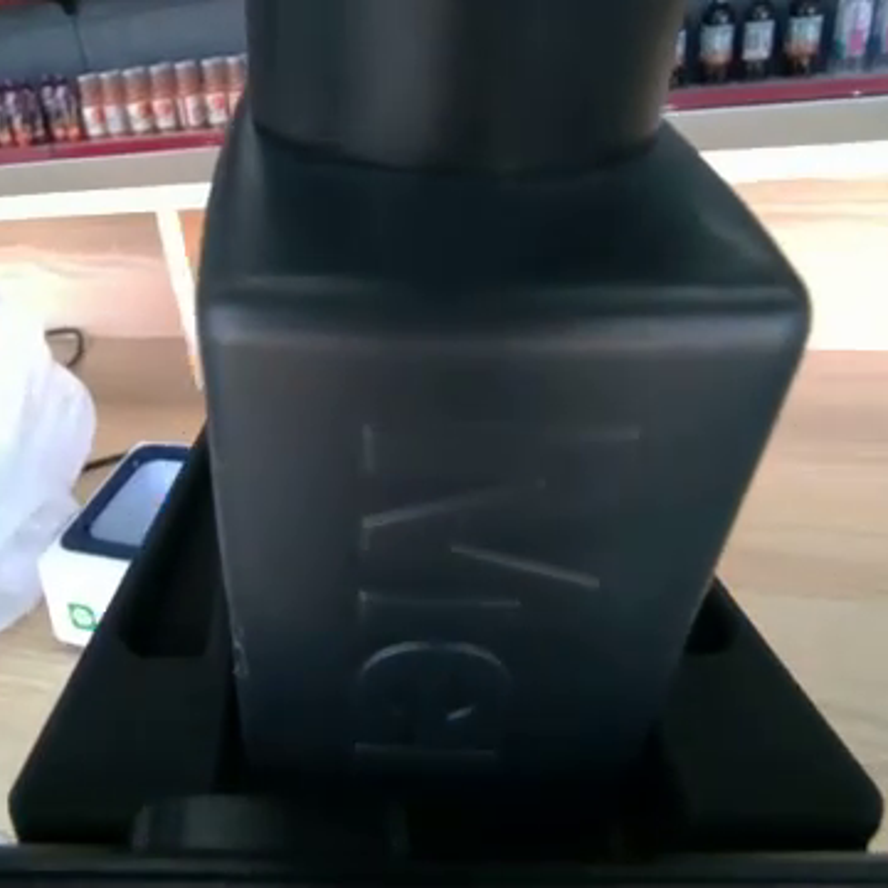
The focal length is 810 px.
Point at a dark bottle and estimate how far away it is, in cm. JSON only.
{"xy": [504, 312], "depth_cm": 4.8}
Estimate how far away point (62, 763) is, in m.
0.07
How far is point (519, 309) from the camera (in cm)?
4.8
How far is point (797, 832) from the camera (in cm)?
6.5
